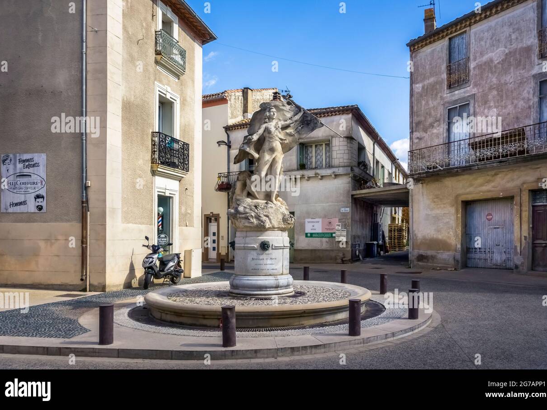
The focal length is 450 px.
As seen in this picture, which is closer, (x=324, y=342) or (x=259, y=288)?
(x=324, y=342)

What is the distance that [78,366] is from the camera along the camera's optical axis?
5393 mm

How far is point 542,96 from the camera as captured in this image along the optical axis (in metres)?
15.8

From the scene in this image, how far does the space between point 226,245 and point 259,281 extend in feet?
53.9

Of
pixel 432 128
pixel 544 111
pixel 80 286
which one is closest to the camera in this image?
pixel 80 286

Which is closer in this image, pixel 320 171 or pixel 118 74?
pixel 118 74

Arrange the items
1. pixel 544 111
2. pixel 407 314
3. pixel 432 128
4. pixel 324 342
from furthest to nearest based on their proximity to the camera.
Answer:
pixel 432 128, pixel 544 111, pixel 407 314, pixel 324 342

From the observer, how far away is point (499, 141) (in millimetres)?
16884

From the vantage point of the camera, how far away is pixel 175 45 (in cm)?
1490

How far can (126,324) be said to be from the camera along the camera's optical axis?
7433 millimetres

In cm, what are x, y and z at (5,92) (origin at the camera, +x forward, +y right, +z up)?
(1214, -724, 305)

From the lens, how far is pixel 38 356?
5889 mm

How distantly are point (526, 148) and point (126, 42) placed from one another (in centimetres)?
1365

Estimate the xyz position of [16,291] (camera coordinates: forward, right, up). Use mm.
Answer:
(11255, -6415, -2159)

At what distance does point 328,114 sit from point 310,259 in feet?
25.6

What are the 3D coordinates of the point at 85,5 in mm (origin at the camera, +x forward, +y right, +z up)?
(11811, -4949, 5238)

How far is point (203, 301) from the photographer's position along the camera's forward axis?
27.6 ft

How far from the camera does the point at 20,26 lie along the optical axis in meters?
12.2

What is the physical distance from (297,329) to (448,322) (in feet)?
9.27

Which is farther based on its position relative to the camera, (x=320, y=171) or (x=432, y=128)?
(x=320, y=171)

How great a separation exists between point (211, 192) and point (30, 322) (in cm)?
1818

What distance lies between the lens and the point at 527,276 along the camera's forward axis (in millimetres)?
14947

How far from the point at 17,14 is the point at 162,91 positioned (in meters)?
4.33
